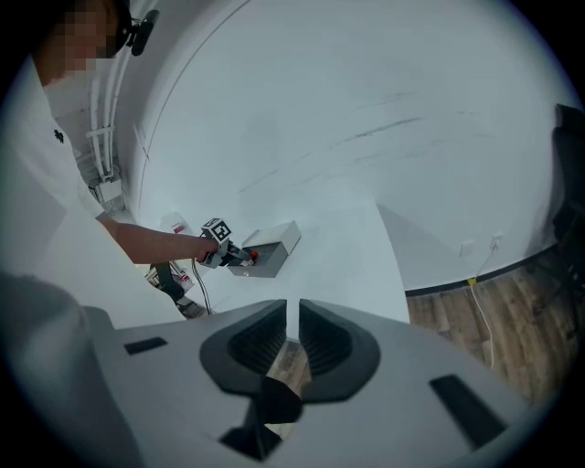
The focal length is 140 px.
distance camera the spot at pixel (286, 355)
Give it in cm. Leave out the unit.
77.4

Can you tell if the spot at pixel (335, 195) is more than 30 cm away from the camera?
Yes

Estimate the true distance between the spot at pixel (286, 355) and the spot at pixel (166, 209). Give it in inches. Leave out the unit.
78.6

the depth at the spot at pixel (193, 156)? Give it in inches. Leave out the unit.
30.9

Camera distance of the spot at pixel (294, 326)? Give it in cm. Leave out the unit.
24.0

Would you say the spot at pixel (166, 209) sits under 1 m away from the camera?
No

